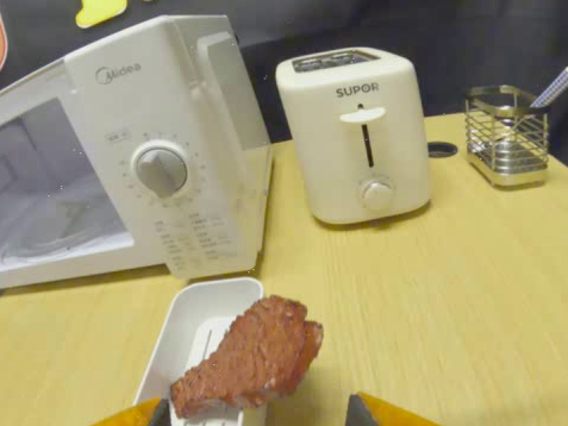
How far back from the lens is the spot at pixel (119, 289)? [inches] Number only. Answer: 14.0
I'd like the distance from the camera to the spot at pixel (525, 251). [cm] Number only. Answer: 28.3
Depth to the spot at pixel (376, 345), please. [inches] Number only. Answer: 9.4
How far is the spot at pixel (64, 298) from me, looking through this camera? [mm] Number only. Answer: 364
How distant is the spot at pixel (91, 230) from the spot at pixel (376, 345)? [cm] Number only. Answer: 32.4
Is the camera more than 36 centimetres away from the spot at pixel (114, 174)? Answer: no
